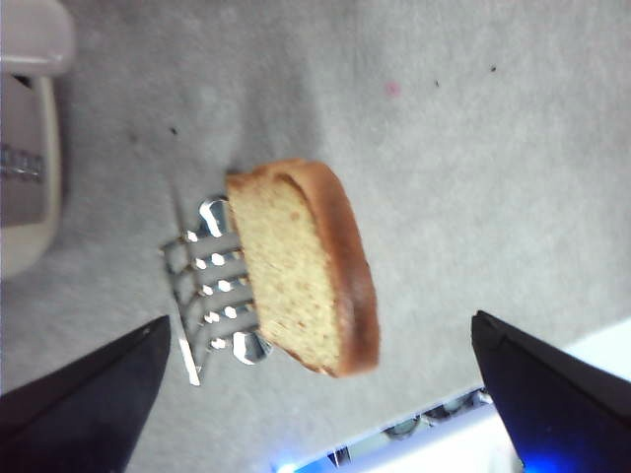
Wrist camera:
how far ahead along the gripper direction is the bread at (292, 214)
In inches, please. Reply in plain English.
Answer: The fingertips would draw even with the bread at (292, 214) after a forward move of 3.2 in.
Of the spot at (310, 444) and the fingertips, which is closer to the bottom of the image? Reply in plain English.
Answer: The spot at (310, 444) is closer to the bottom edge than the fingertips.
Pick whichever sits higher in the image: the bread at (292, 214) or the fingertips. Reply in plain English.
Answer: In the image, the bread at (292, 214) appears higher than the fingertips.
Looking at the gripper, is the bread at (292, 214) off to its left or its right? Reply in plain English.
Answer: Relative to my fingers, the bread at (292, 214) is on my left.
